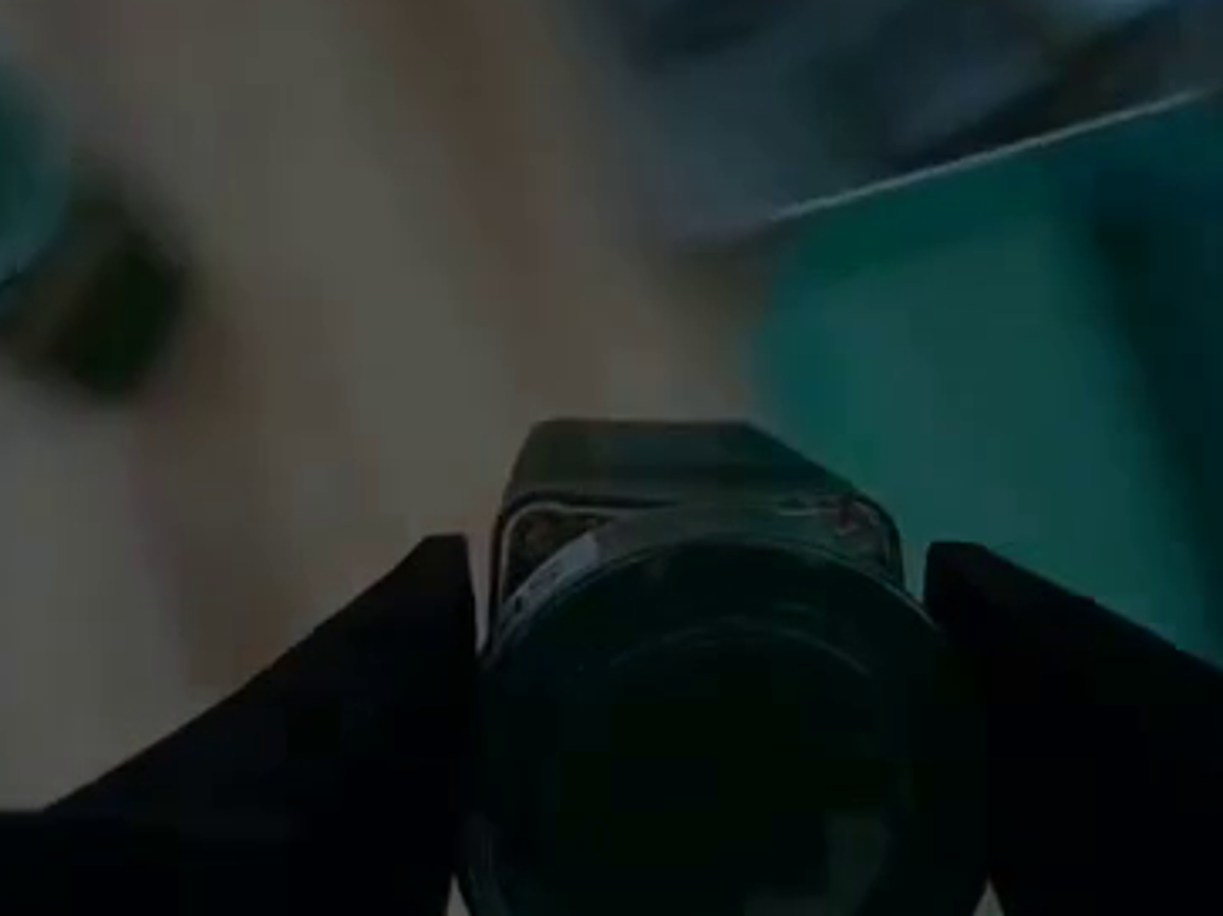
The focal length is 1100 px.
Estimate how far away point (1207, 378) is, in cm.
29.7
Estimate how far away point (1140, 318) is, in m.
0.311
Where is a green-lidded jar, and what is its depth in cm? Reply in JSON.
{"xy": [726, 813], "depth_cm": 8.4}
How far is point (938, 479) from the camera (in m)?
0.307
